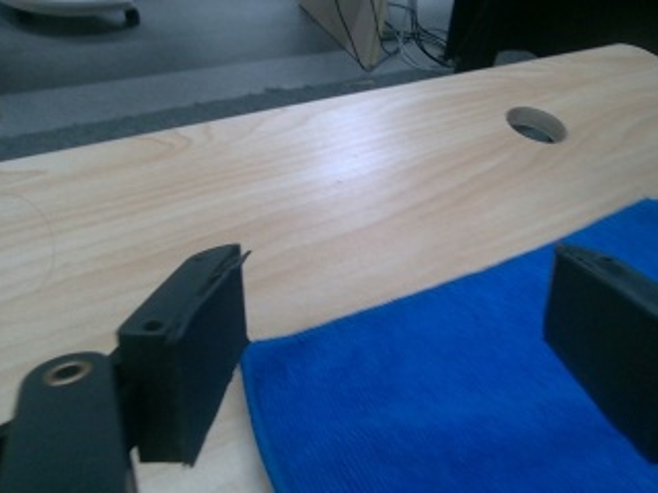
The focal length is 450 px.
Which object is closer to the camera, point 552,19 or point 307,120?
point 307,120

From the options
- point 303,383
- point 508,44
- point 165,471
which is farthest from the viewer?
point 508,44

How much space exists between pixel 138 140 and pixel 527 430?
265 millimetres

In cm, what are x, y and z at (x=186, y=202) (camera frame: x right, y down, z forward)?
(-7.9, -2.4, 25.0)

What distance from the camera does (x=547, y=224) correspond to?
0.267 m

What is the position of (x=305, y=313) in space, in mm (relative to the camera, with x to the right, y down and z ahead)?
(-11, 31, 210)

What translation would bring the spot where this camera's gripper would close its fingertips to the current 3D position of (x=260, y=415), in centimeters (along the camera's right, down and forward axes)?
(-4.1, 5.7, 5.8)

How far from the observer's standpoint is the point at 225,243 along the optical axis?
234mm

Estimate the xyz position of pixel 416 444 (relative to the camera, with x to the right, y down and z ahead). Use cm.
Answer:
(3.4, 7.7, 17.0)

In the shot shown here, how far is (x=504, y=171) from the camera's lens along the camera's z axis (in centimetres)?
30.0

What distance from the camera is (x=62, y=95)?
127.9 cm

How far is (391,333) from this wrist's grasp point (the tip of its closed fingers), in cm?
9.9

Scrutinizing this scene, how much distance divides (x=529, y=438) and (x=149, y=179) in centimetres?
23.3

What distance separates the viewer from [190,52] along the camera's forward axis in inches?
59.37

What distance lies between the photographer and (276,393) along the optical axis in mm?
180

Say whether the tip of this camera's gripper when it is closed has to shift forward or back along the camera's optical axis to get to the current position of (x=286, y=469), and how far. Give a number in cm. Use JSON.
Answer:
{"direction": "forward", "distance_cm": 4.5}

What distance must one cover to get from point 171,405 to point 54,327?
15.5 centimetres

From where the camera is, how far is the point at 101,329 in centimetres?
19.5

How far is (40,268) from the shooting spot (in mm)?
213

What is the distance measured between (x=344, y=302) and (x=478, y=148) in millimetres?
169

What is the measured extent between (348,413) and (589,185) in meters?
0.237

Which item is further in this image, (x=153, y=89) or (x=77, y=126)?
(x=153, y=89)

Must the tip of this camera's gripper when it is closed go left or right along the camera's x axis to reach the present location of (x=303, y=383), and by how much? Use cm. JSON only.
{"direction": "left", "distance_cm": 2.5}

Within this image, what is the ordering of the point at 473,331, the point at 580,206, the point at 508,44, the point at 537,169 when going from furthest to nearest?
1. the point at 508,44
2. the point at 537,169
3. the point at 580,206
4. the point at 473,331

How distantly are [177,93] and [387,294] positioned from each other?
1.306 metres

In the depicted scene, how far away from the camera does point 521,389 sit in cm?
19.0
